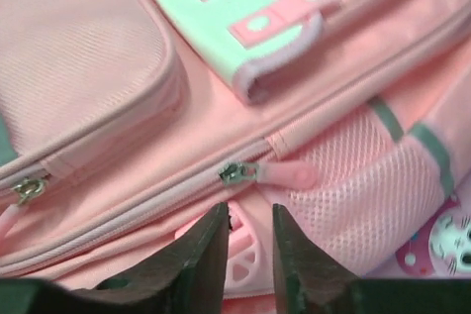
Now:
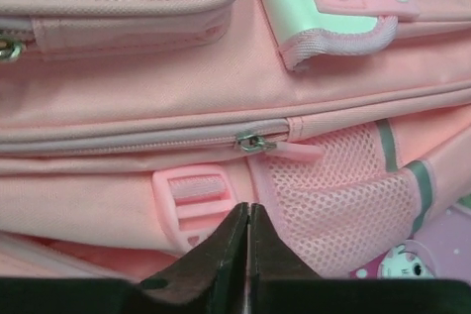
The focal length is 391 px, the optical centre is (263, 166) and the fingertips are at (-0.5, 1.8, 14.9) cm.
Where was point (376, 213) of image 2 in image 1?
[392, 188]
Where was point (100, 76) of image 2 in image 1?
[112, 176]
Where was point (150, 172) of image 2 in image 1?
[173, 233]
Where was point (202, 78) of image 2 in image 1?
[182, 141]
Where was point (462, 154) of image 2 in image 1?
[465, 94]
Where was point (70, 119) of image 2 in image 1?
[93, 212]
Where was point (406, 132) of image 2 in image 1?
[404, 99]
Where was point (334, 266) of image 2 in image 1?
[371, 252]
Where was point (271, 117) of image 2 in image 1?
[249, 143]
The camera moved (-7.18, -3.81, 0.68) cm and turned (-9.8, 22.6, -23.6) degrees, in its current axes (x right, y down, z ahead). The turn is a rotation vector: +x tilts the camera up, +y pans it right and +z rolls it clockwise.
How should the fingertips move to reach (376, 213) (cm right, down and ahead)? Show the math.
Match in image 1: (392, 188)
Lens distortion: small
Without the rotation = (392, 188) rotated by (9.8, -22.6, 23.6) degrees = (232, 139)
Parallax in x = 232 − 376 = -144 px
Pixels from centre = 232 − 263 = -31 px
Depth = (focal length × move right − pixels from centre × move ahead) ÷ parallax = (391 × (-7.18) − (-31) × 0.68) ÷ (-144) = (-2807.38 − (-21.08)) ÷ (-144) = -2786.3 ÷ (-144) = 19.3 cm
Right of the camera = (x − centre x) × depth ÷ focal length = (376 − 263) × 19.3 ÷ 391 = 5.6 cm
Down from the camera = (y − centre y) × depth ÷ focal length = (213 − 166) × 19.3 ÷ 391 = 2.3 cm
From the fingertips = (right, down, depth) − fingertips = (5.6, 2.3, 19.3) − (-0.5, 1.8, 14.9) = (6.1, 0.5, 4.4) cm
Would the fingertips close on that exact spot? no
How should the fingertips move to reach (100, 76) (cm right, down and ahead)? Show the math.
Match in image 1: (112, 176)
Lens distortion: small
Without the rotation = (112, 176) rotated by (9.8, -22.6, 23.6) degrees = (-85, -17)
Parallax in x = -85 − 100 = -185 px
Pixels from centre = -85 − 263 = -348 px
Depth = (focal length × move right − pixels from centre × move ahead) ÷ parallax = (391 × (-7.18) − (-348) × 0.68) ÷ (-185) = (-2807.38 − (-236.64)) ÷ (-185) = -2570.74 ÷ (-185) = 13.9 cm
Right of the camera = (x − centre x) × depth ÷ focal length = (100 − 263) × 13.9 ÷ 391 = -5.8 cm
Down from the camera = (y − centre y) × depth ÷ focal length = (76 − 166) × 13.9 ÷ 391 = -3.2 cm
From the fingertips = (right, down, depth) − fingertips = (-5.8, -3.2, 13.9) − (-0.5, 1.8, 14.9) = (-5.3, -5.0, -1.0) cm
Would the fingertips close on that exact spot? no
